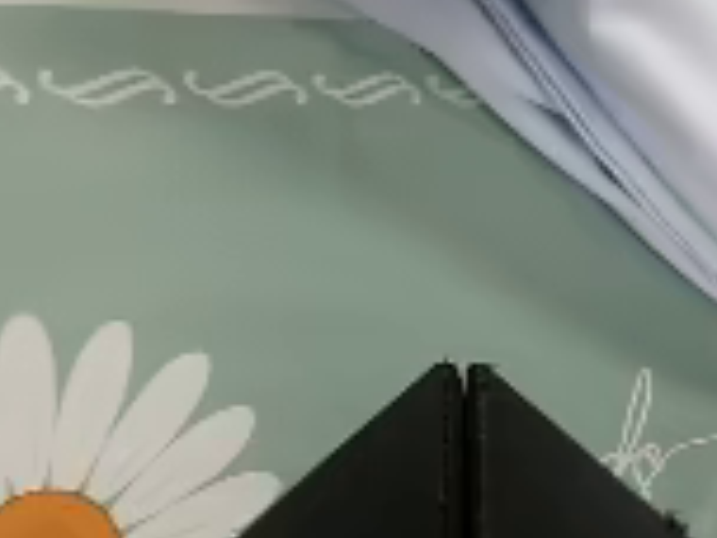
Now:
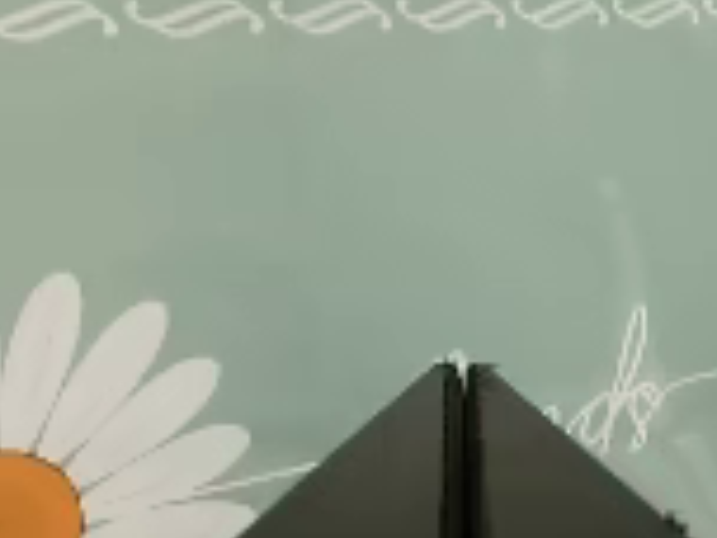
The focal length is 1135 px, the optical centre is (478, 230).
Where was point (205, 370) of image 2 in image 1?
[242, 417]
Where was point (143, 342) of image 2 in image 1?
[186, 390]
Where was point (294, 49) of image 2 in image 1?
[333, 122]
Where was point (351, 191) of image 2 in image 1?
[381, 254]
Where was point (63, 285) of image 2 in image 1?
[117, 332]
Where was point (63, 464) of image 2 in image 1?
[108, 506]
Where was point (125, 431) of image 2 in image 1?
[166, 475]
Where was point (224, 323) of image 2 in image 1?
[260, 375]
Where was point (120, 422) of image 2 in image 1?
[162, 465]
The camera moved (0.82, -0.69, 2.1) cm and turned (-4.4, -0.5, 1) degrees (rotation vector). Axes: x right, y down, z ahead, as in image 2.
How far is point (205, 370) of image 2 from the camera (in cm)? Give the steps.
Same point in image 1: (242, 417)
Lens distortion: small
With the camera's turn undone = (242, 417) rotated by (4.4, 0.5, -1) degrees = (257, 332)
Shift in x = 257 - 205 = 52 px
Pixels from centre = 257 - 478 = -221 px
Depth = (focal length · move right - pixels from centre · move ahead) / shift = (1135 · 0.82 - (-221) · 2.1) / 52 = (930.7 - (-464.1)) / 52 = 1394.8 / 52 = 26.8 cm
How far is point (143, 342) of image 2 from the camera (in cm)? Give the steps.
Same point in image 1: (186, 390)
Lens distortion: small
With the camera's turn undone = (186, 390) rotated by (4.4, 0.5, -1) degrees = (201, 307)
Shift in x = 201 - 143 = 58 px
Pixels from centre = 201 - 478 = -277 px
Depth = (focal length · move right - pixels from centre · move ahead) / shift = (1135 · 0.82 - (-277) · 2.1) / 58 = (930.7 - (-581.7)) / 58 = 1512.4 / 58 = 26.1 cm
